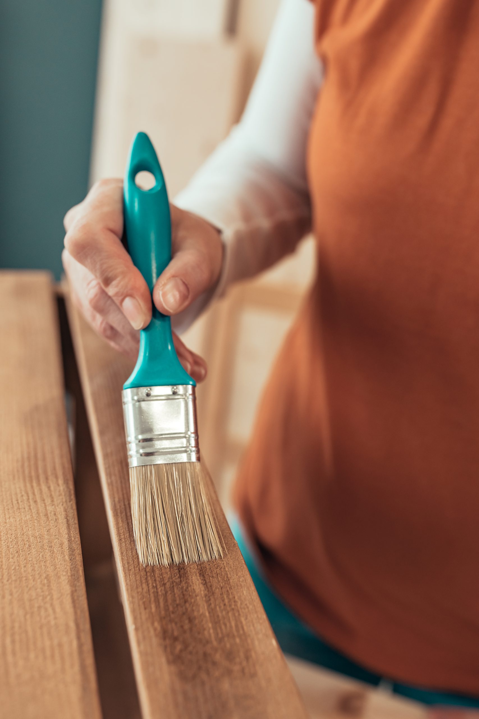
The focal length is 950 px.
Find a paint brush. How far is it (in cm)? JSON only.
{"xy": [162, 398], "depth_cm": 46.4}
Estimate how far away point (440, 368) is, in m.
0.60
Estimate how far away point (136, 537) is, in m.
0.44
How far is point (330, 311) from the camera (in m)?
0.67
